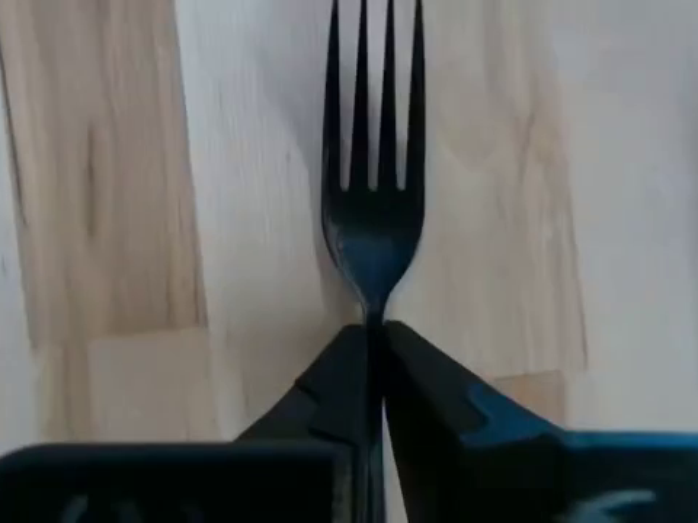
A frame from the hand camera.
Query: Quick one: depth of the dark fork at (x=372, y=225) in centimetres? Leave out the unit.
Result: 9.9
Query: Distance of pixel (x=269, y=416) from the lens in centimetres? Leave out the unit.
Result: 6.3
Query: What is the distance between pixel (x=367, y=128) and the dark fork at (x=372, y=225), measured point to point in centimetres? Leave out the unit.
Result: 2.0
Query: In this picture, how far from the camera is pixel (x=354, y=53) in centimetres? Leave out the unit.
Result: 10.3
